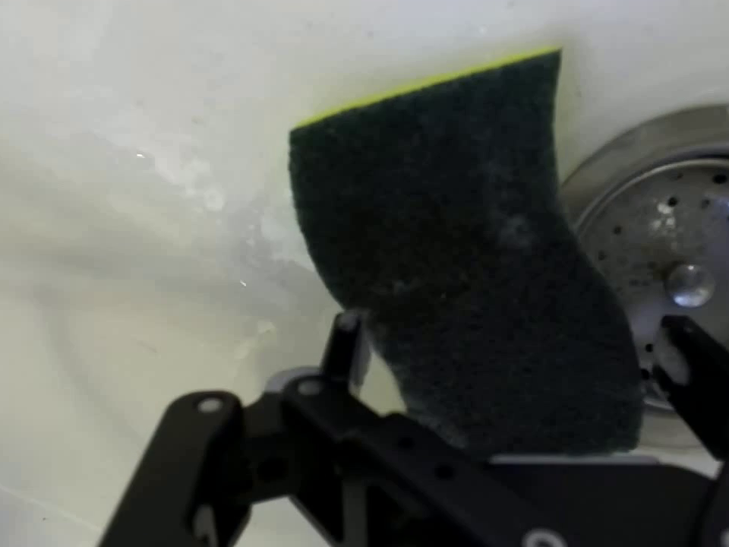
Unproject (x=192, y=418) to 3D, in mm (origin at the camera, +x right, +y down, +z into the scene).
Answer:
(-32, 27, 106)

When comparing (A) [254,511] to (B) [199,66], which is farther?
(A) [254,511]

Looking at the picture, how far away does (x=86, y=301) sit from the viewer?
0.188 metres

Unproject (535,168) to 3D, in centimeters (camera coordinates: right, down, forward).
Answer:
(4.3, -2.7, 13.8)

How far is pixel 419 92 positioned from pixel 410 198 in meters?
0.026

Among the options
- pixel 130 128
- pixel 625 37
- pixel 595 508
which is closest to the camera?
pixel 595 508

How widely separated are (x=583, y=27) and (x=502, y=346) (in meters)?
0.089

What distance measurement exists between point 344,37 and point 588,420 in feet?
0.417

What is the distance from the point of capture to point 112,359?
19.4cm

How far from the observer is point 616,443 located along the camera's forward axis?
6.17 inches

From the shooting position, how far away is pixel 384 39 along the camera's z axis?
0.500 feet

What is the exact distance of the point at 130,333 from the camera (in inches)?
7.48

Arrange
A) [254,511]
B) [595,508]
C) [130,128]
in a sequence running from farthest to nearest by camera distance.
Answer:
1. [254,511]
2. [130,128]
3. [595,508]

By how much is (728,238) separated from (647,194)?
0.107ft

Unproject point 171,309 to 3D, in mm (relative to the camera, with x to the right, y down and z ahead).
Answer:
(-63, 12, 186)

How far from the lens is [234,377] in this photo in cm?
19.2

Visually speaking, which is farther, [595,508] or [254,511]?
[254,511]

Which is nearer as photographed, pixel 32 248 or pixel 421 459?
pixel 421 459

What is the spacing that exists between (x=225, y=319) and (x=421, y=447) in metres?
0.111

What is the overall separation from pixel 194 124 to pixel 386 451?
11.9 centimetres

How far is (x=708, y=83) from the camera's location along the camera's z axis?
5.82 inches

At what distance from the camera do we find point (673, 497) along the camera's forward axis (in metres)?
0.084

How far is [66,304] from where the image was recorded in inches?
7.45
